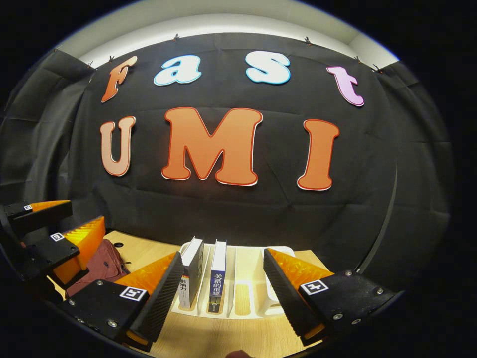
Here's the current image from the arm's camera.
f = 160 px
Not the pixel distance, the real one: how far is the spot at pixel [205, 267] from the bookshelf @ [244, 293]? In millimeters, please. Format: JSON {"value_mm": 177}
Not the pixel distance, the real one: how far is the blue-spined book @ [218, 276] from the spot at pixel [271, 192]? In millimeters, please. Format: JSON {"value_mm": 386}
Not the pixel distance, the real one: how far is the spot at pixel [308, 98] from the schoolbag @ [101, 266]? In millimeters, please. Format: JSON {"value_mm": 1009}
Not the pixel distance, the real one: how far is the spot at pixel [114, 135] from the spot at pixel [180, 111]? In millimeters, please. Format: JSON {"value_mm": 346}
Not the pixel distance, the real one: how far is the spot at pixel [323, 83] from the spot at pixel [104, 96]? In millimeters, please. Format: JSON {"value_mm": 1058}
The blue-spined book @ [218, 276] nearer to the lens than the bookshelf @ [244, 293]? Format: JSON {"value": true}
